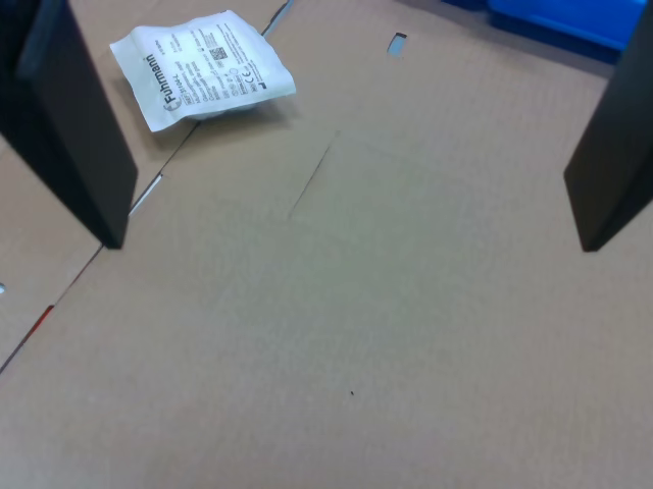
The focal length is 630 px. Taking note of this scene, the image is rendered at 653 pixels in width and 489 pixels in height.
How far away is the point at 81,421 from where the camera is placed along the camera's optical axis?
0.250 m

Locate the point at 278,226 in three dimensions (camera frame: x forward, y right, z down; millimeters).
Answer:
(327, -27, -9)

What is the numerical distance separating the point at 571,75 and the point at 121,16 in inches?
12.37

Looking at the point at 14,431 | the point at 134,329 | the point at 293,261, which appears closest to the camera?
the point at 14,431

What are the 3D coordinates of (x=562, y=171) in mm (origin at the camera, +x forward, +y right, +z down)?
(391, 144, -44)

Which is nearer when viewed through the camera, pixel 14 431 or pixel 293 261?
pixel 14 431

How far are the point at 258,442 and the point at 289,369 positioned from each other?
0.035 metres

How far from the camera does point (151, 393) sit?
0.261 m

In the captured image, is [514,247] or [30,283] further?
[514,247]

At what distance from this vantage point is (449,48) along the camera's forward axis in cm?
45.6

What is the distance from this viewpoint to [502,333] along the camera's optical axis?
31.0 centimetres

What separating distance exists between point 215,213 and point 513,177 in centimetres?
18.1

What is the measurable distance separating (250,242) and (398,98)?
0.517ft

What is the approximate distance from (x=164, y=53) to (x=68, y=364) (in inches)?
7.11

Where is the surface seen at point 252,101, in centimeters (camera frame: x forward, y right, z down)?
(35.3, -4.3, -8.0)

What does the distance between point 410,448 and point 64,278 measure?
0.171m

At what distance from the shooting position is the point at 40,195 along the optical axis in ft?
1.031

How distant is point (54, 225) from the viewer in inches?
11.98

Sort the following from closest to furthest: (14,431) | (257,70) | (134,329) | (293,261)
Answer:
(14,431) < (134,329) < (293,261) < (257,70)

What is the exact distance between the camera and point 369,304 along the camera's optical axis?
0.307 meters

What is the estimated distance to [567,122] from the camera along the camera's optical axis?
1.393 feet

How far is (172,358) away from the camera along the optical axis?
0.273 m

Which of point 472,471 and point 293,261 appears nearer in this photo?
point 472,471
